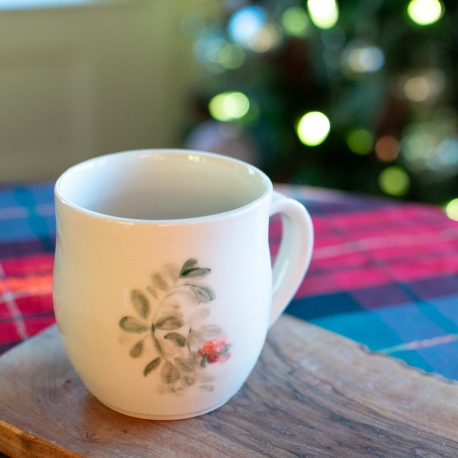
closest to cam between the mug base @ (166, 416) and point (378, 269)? The mug base @ (166, 416)
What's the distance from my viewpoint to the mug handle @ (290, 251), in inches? 15.1 in
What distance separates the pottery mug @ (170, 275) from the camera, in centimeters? 32.0 cm
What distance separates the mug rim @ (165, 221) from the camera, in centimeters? 31.6 cm
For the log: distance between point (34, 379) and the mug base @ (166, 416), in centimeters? 6.3 cm
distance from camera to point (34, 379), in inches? 14.6 in
